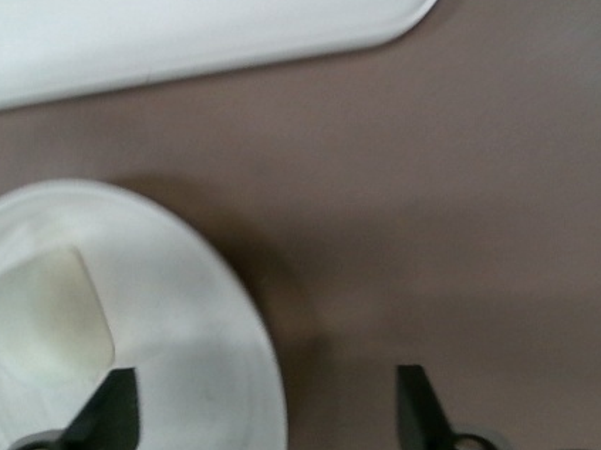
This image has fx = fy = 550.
What lateral offset do the fingertips have to make up to be aligned with the plate at [186, 382]? (in cm) Just the number. Count right as positive. Answer: -4.0
Advance the TCP 20 cm along its approach direction: would it remain short of the plate at [186, 382]? Yes or no? Answer: no
